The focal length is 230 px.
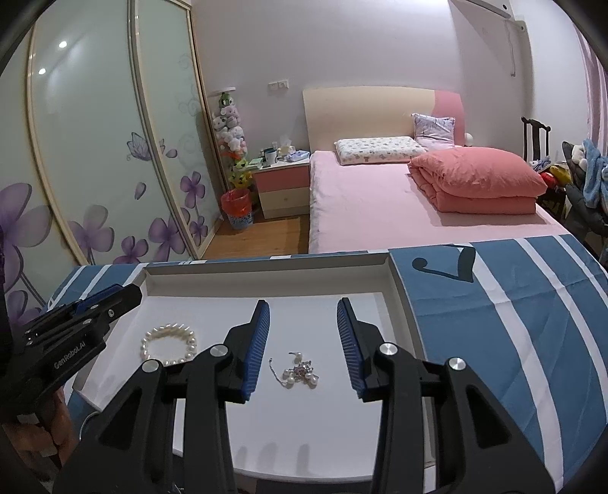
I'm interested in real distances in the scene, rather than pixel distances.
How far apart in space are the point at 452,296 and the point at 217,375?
0.791ft

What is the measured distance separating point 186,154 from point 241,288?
5.503 ft

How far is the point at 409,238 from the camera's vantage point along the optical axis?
82.6 cm

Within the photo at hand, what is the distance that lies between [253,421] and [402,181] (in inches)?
53.66

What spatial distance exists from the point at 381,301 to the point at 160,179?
59.70 inches

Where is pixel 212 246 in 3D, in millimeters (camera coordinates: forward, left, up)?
(1798, 732, 3)

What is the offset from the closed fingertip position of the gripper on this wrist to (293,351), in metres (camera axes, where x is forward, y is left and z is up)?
(0.066, 0.011, -0.057)

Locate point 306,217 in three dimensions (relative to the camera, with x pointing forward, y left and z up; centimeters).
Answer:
(194.5, -2.3, 24.3)

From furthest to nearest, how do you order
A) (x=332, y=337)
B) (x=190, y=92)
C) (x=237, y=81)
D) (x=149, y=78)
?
(x=237, y=81) > (x=190, y=92) > (x=149, y=78) > (x=332, y=337)

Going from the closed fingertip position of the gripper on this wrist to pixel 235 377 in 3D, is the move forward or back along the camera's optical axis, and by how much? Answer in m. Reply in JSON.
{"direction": "back", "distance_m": 0.062}

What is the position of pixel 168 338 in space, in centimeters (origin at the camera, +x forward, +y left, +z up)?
(21.5, 15.1, -10.2)

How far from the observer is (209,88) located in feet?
5.425

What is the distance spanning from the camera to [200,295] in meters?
0.269

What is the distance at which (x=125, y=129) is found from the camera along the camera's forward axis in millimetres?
896

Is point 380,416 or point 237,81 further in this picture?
point 237,81

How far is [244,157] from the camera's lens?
1.902m

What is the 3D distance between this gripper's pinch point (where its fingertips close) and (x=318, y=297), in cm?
11.8

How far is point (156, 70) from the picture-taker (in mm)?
1009

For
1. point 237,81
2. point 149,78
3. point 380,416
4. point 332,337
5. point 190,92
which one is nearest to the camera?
point 380,416

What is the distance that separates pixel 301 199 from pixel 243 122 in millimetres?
906

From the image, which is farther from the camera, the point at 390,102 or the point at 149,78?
the point at 390,102

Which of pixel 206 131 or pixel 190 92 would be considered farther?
pixel 206 131

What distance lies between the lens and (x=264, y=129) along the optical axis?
6.203 feet

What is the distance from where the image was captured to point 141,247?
42.87 inches

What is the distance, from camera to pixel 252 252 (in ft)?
5.431

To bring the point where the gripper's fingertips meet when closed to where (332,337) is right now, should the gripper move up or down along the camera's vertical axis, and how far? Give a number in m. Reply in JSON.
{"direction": "down", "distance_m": 0.046}

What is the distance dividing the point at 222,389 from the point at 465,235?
1.000 meters
